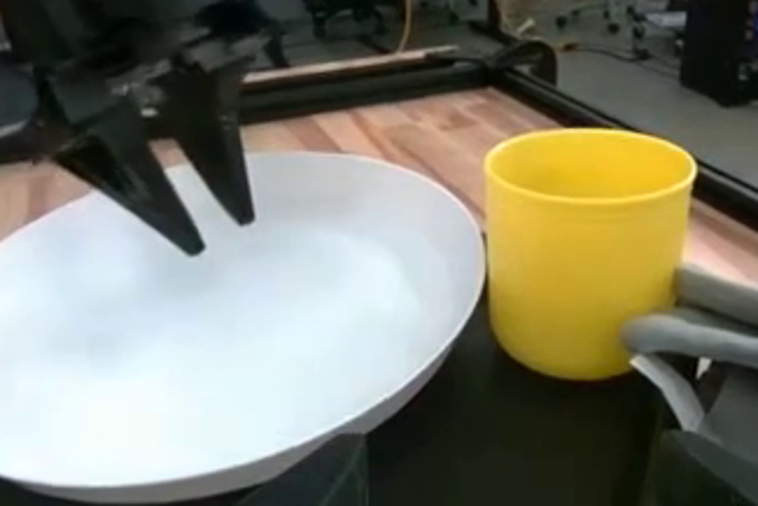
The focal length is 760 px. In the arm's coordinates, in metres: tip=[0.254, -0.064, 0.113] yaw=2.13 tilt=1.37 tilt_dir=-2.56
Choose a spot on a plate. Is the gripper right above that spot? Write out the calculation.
Plate: at (157, 327)
Spot straight below the gripper: below the image
Gap right in the image ≈ -0.173 m
Gap up in the image ≈ 0.244 m
Image right, in the arm's axes = (cos(yaw), sin(yaw)) = (cos(2.13), sin(2.13)) = (-0.531, 0.848)
Image up, in the arm's axes = (-sin(yaw), cos(yaw)) = (-0.848, -0.531)
Move = gap right × image right + gap up × image up = -0.173 × (-0.531, 0.848) + 0.244 × (-0.848, -0.531) = (-0.115, -0.276) m
Goal = tip + move = (0.254, -0.064) + (-0.115, -0.276) = (0.139, -0.340) m
Distance to move = √((-0.115)² + (-0.276)²) = 0.299 m
Lined up (within 0.02 m)? 0.299 ≥ 0.02, so no
